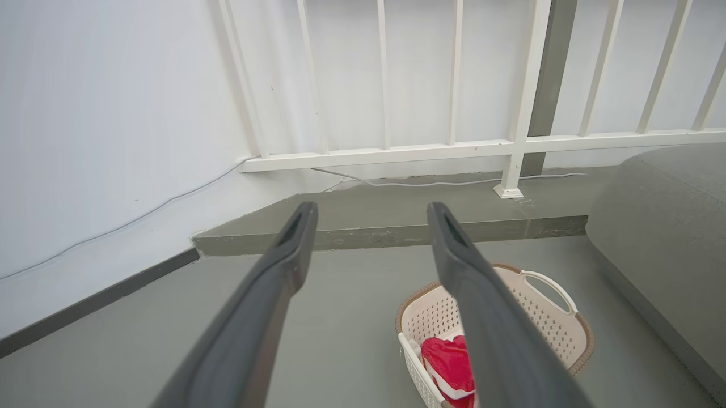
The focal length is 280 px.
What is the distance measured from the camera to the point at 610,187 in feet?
1.900

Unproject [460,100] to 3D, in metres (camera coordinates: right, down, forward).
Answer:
(0.351, -0.339, 0.990)

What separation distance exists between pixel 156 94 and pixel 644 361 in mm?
1183

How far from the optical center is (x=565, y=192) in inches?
34.88

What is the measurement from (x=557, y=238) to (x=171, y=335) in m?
1.053

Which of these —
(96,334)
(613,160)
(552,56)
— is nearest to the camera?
(96,334)

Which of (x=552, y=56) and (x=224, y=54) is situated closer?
(x=224, y=54)

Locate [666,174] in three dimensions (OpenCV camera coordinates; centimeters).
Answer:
(54.7, -3.6, 47.3)

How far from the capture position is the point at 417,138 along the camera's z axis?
1.064 m

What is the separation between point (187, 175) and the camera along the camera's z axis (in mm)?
770

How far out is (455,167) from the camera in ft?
3.585

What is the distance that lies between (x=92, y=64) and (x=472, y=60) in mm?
1036

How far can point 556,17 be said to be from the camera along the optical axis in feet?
2.684

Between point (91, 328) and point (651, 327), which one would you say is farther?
point (91, 328)

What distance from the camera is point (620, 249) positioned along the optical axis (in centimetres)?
54.4

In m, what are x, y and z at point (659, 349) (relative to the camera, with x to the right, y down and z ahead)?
(0.568, 0.297, 0.492)

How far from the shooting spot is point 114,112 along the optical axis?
62.2cm

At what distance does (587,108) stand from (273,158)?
94.3 cm

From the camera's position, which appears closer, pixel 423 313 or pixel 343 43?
pixel 423 313

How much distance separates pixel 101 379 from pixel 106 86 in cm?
63.7

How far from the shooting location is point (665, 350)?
1.600ft

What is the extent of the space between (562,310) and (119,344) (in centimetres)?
93.5

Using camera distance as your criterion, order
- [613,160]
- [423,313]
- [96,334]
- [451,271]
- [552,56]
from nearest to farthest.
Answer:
[451,271]
[423,313]
[96,334]
[552,56]
[613,160]
